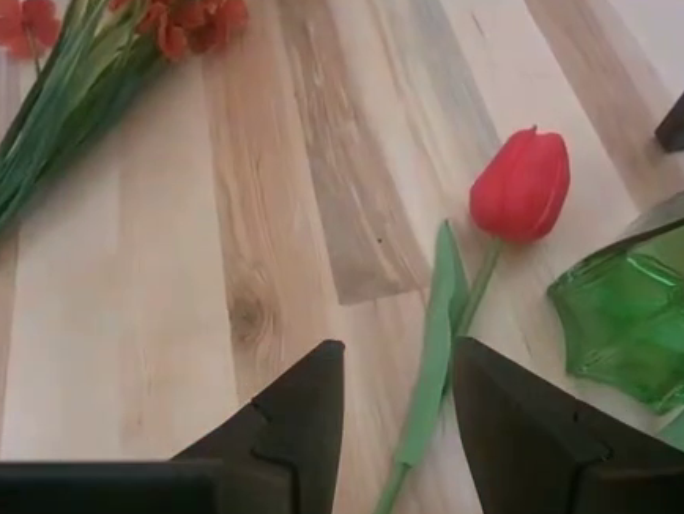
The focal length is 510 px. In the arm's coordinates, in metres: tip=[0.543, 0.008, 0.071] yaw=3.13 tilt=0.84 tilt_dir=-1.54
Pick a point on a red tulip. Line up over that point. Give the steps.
Red tulip: at (522, 186)
Spot straight below the gripper: (388, 424)
Gap right in the picture ≈ 0.052 m
Gap up in the picture ≈ 0.081 m
Picture right, in the arm's axes = (cos(yaw), sin(yaw)) = (cos(3.13), sin(3.13)) = (-1.000, 0.012)
Picture up, in the arm's axes = (-sin(yaw), cos(yaw)) = (-0.012, -1.000)
Move = gap right · picture right + gap up · picture up = 0.052 · (-1.000, 0.012) + 0.081 · (-0.012, -1.000) = (-0.053, -0.080) m
Target = tip + move = (0.543, 0.008) + (-0.053, -0.080) = (0.490, -0.072) m
Length of the move = √((-0.053)² + (-0.080)²) = 0.096 m
Lined up before moving (within 0.02 m)? 0.096 ≥ 0.02, so no
